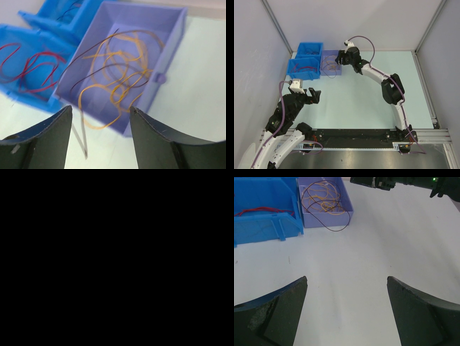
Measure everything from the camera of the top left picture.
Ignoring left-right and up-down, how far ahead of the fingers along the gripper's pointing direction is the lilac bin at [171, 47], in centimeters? 14
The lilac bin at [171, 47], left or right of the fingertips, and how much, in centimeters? right: 12
